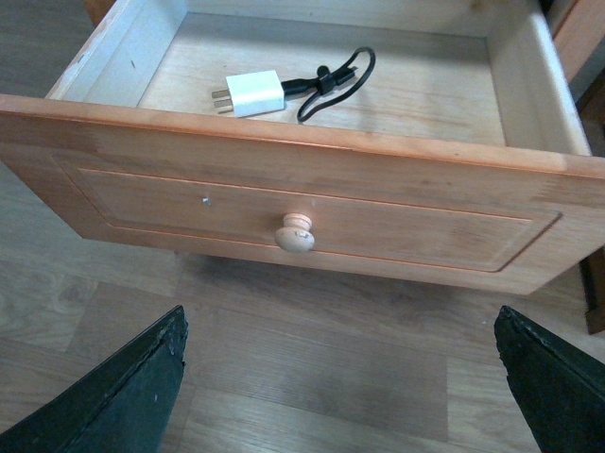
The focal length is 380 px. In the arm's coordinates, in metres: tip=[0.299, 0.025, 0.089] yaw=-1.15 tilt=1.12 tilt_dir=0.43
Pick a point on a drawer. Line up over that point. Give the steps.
Drawer: pixel (285, 202)
Spot straight below the gripper: (313, 448)
Error right in the picture ≈ -0.020 m
Error up in the picture ≈ 0.101 m
Picture right, in the arm's axes = (cos(yaw), sin(yaw)) = (cos(-1.15), sin(-1.15)) = (0.408, -0.913)
Picture up, in the arm's axes = (-sin(yaw), cos(yaw)) = (0.913, 0.408)
Move = error right × picture right + error up × picture up = -0.020 × (0.408, -0.913) + 0.101 × (0.913, 0.408) = (0.084, 0.059) m
Target = tip + move = (0.299, 0.025) + (0.084, 0.059) = (0.383, 0.084) m
Length of the move = √(0.084² + 0.059²) = 0.103 m
Lined up to begin with (within 0.02 m)? 0.103 ≥ 0.02, so no
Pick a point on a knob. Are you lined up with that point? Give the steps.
Knob: pixel (295, 235)
Spot straight below the gripper: (313, 448)
Error right in the picture ≈ -0.014 m
Error up in the picture ≈ 0.086 m
Picture right, in the arm's axes = (cos(yaw), sin(yaw)) = (cos(-1.15), sin(-1.15)) = (0.408, -0.913)
Picture up, in the arm's axes = (-sin(yaw), cos(yaw)) = (0.913, 0.408)
Move = error right × picture right + error up × picture up = -0.014 × (0.408, -0.913) + 0.086 × (0.913, 0.408) = (0.073, 0.048) m
Target = tip + move = (0.299, 0.025) + (0.073, 0.048) = (0.372, 0.073) m
Length of the move = √(0.073² + 0.048²) = 0.087 m
Lined up (within 0.02 m)? 0.087 ≥ 0.02, so no
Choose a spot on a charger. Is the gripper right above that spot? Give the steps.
Charger: pixel (256, 92)
Spot straight below the gripper: (313, 448)
Error right in the picture ≈ -0.051 m
Error up in the picture ≈ 0.241 m
Picture right, in the arm's axes = (cos(yaw), sin(yaw)) = (cos(-1.15), sin(-1.15)) = (0.408, -0.913)
Picture up, in the arm's axes = (-sin(yaw), cos(yaw)) = (0.913, 0.408)
Move = error right × picture right + error up × picture up = -0.051 × (0.408, -0.913) + 0.241 × (0.913, 0.408) = (0.199, 0.145) m
Target = tip + move = (0.299, 0.025) + (0.199, 0.145) = (0.498, 0.170) m
Length of the move = √(0.199² + 0.145²) = 0.246 m
Lined up (within 0.02 m)? 0.246 ≥ 0.02, so no
